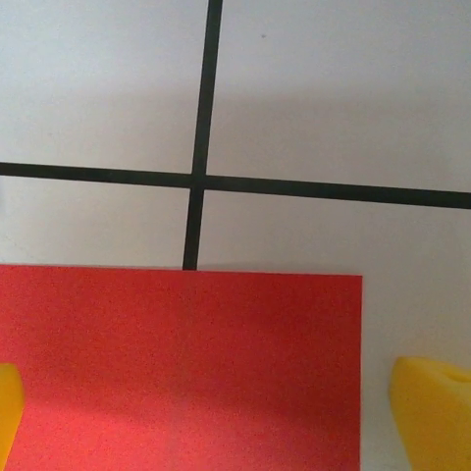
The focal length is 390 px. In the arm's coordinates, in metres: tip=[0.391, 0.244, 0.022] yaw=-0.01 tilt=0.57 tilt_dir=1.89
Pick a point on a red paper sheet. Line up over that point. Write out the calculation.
Red paper sheet: at (153, 368)
Where the gripper would land: (209, 371)
Error right in the picture ≈ -0.015 m
Error up in the picture ≈ 0.001 m
Picture right, in the arm's axes = (cos(yaw), sin(yaw)) = (cos(-0.01), sin(-0.01)) = (1.000, -0.010)
Picture up, in the arm's axes = (-sin(yaw), cos(yaw)) = (0.010, 1.000)
Move = error right * picture right + error up * picture up = -0.015 * (1.000, -0.010) + 0.001 * (0.010, 1.000) = (-0.015, 0.001) m
New position = tip + move = (0.391, 0.244) + (-0.015, 0.001) = (0.376, 0.245) m
Distance to move = sqrt((-0.015)^2 + 0.001^2) = 0.015 m
Lined up before moving (within 0.02 m)? 0.015 < 0.02, so yes
